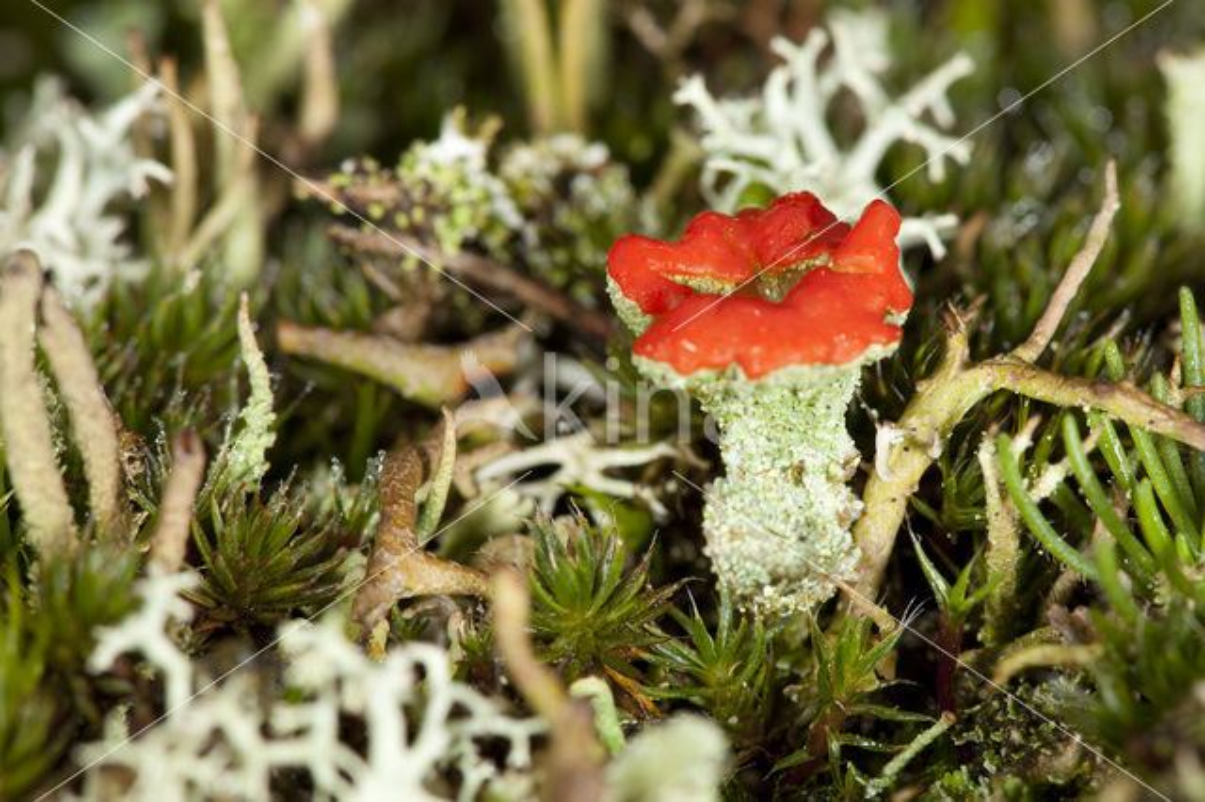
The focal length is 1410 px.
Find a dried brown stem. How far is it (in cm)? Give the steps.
Pixel: (981, 383)
Endpoints: (853, 529), (1117, 206)
Apparent size = √((1117 − 853)² + (529 − 206)²) = 417 px
True size ≈ 1.1 cm
Depth = focal length × true size / apparent size = 1410 × 1.1 / 417 = 3.7 cm
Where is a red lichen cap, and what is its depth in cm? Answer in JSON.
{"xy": [772, 287], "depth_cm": 3.7}
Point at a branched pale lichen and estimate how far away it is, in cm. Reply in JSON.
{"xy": [806, 136], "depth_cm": 4.9}
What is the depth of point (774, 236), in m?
0.04
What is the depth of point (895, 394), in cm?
3.9
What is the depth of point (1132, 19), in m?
0.06
